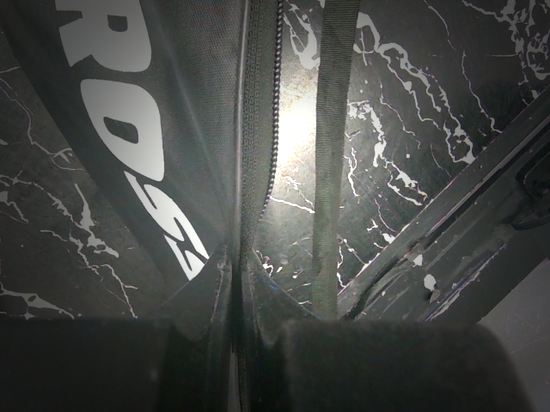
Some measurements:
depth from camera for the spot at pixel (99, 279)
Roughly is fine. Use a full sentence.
The distance between the lens and the spot at pixel (99, 279) is 28 centimetres.

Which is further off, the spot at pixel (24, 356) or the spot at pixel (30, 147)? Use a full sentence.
For the spot at pixel (24, 356) versus the spot at pixel (30, 147), the deeper object is the spot at pixel (30, 147).

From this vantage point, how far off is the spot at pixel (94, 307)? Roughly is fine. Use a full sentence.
Measured from the camera, the spot at pixel (94, 307) is 29 centimetres away.

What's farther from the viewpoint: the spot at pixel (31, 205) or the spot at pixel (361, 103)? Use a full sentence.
Looking at the spot at pixel (31, 205) and the spot at pixel (361, 103), the one further back is the spot at pixel (361, 103).

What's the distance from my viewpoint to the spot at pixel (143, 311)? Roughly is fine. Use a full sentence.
The z-distance from the camera to the spot at pixel (143, 311) is 30 centimetres.

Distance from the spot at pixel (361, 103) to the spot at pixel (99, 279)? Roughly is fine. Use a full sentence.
distance from the spot at pixel (99, 279) to the spot at pixel (361, 103) is roughly 26 centimetres

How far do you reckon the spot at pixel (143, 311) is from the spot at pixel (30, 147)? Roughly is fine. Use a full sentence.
Measured point to point, the spot at pixel (143, 311) and the spot at pixel (30, 147) are 15 centimetres apart.

